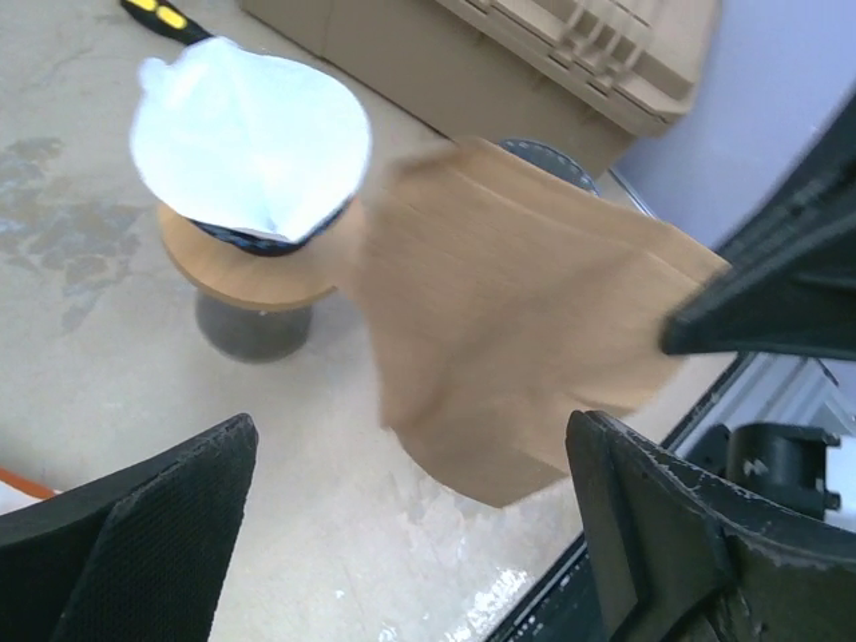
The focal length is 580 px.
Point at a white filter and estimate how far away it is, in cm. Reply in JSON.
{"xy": [249, 137], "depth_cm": 29.9}
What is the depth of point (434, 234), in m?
0.131
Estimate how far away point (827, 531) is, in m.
0.075
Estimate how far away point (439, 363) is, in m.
0.154
